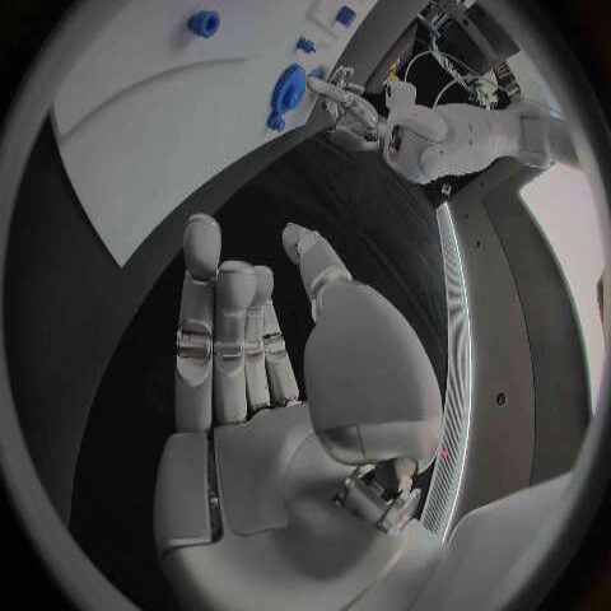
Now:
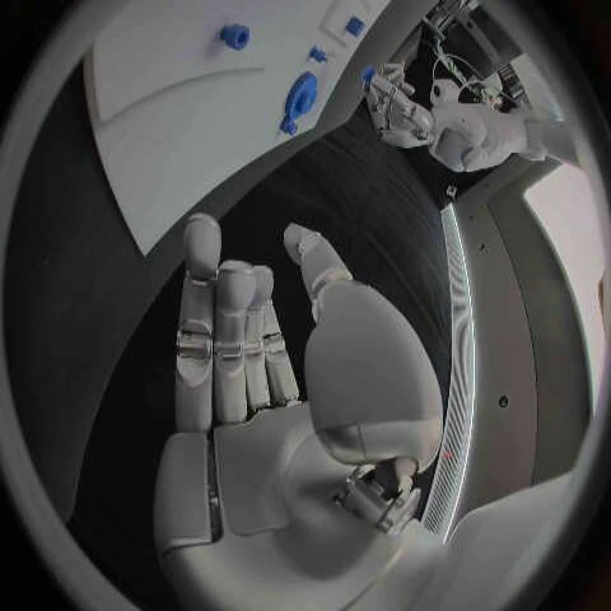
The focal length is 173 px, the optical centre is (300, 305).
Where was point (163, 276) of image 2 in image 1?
[147, 283]
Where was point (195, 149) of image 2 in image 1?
[172, 149]
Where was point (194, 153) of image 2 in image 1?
[171, 153]
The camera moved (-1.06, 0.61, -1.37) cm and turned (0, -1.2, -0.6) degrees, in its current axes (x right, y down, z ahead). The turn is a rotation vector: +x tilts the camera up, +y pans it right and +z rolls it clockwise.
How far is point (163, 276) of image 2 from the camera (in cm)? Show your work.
Match in image 1: (147, 283)
Lens distortion: too large to triangulate
Depth by eye ≈ 19.6 cm
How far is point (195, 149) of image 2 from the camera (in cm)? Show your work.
Match in image 1: (172, 149)
Lens distortion: too large to triangulate
Depth by eye ≈ 11.5 cm
